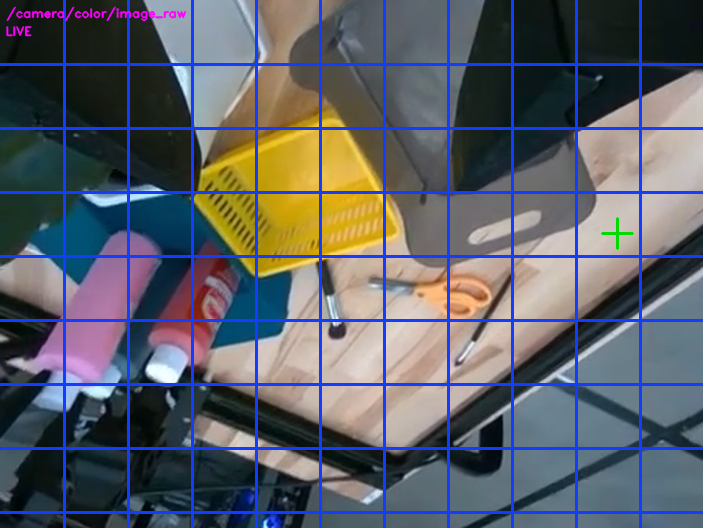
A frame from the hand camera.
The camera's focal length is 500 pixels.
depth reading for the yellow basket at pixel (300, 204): 474 mm
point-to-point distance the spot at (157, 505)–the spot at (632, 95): 3249 mm
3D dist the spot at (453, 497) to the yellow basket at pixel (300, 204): 2731 mm
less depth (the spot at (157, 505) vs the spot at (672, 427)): the spot at (672, 427)
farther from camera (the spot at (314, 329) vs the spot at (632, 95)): the spot at (314, 329)
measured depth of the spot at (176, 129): 96 mm
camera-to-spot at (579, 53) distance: 53 mm
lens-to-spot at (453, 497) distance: 2770 mm
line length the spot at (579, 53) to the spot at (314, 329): 562 mm
